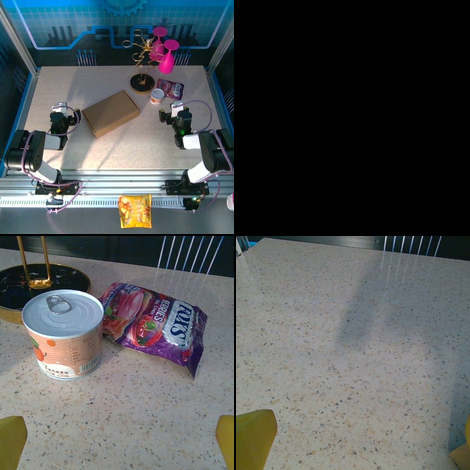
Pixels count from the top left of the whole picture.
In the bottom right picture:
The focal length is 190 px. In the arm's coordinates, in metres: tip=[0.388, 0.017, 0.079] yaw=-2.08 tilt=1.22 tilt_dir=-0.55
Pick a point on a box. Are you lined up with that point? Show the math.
Box: at (459, 457)
Spot straight below the gripper: (361, 459)
Offset right in the picture ≈ 0.073 m
Offset up in the picture ≈ -0.001 m
Picture right, in the arm's axes = (cos(yaw), sin(yaw)) = (cos(-2.08), sin(-2.08)) = (-0.487, -0.873)
Picture up, in the arm's axes = (-sin(yaw), cos(yaw)) = (0.873, -0.487)
Move = offset right × picture right + offset up × picture up = 0.073 × (-0.487, -0.873) + (-0.001) × (0.873, -0.487) = (-0.036, -0.063) m
New position = tip + move = (0.388, 0.017) + (-0.036, -0.063) = (0.352, -0.046) m
Distance to move = √((-0.036)² + (-0.063)²) = 0.073 m
Lined up (within 0.02 m)? 0.073 ≥ 0.02, so no
